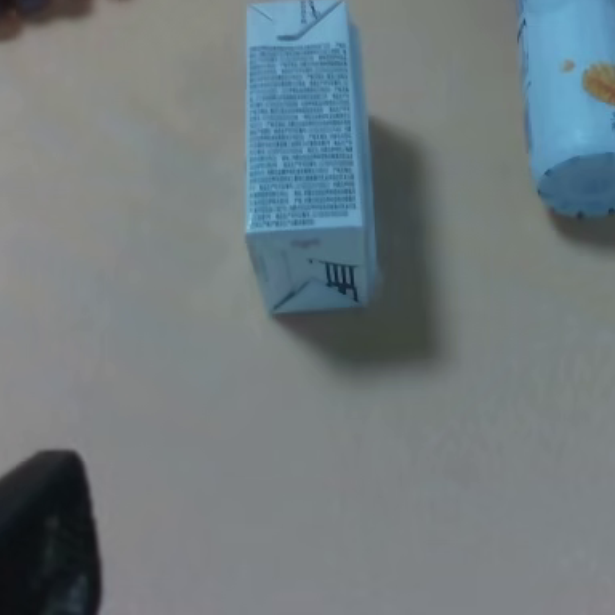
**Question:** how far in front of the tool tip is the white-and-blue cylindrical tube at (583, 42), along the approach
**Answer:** 12.0 in

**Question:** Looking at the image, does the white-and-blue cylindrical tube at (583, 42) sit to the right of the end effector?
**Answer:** Yes

